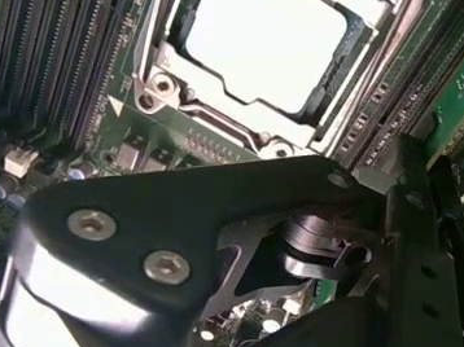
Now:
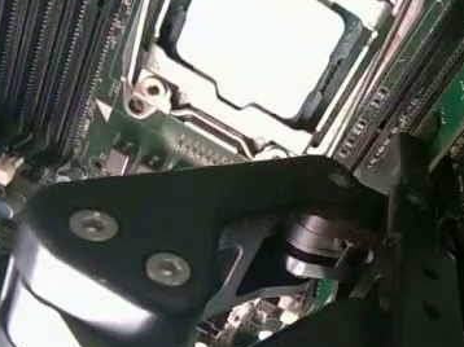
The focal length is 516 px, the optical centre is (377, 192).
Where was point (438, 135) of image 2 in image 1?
[435, 133]
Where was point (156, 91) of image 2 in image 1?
[165, 87]
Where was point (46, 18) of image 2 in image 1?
[60, 17]
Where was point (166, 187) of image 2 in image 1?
on the gripper
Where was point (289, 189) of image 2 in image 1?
on the gripper
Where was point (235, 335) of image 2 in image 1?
[240, 325]
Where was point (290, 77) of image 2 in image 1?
[295, 73]
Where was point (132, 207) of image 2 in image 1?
on the gripper
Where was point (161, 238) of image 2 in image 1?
on the gripper
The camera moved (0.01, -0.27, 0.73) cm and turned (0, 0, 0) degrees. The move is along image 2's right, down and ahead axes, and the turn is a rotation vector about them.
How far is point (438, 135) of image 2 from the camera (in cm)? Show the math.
Match in image 1: (435, 133)
Lens distortion: small
With the camera's turn undone = (435, 133) rotated by (0, 0, 0) degrees = (435, 133)
Parallax in x = 435 − 438 = -3 px, too small to triangulate
Estimated depth ≈ 15.9 cm
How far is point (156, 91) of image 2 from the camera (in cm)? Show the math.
Match in image 1: (165, 87)
Lens distortion: small
With the camera's turn undone = (165, 87) rotated by (0, 0, 0) degrees = (165, 87)
Parallax in x = 165 − 156 = 9 px, too small to triangulate
Estimated depth ≈ 17.0 cm
